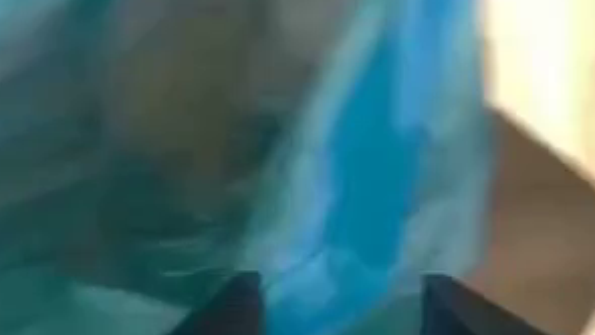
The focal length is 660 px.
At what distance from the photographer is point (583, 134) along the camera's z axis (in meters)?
0.48

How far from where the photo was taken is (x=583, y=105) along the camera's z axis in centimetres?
48.2

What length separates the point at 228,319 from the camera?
0.08m

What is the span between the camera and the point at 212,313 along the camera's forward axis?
3.42 inches
